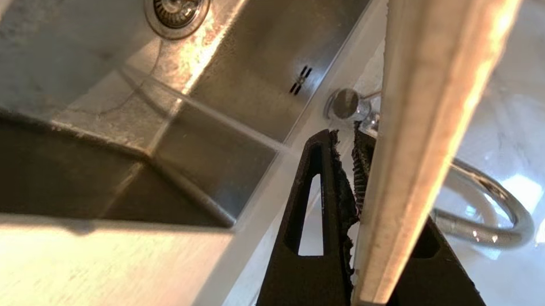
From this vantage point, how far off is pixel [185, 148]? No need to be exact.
0.62 m
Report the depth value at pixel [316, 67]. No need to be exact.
0.59 m
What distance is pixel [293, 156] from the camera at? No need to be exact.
0.59 m
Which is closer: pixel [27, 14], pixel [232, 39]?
pixel [27, 14]
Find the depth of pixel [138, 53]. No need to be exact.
0.54 m
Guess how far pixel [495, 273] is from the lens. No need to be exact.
0.54 m
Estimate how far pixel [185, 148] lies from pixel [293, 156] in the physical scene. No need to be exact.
0.18 m
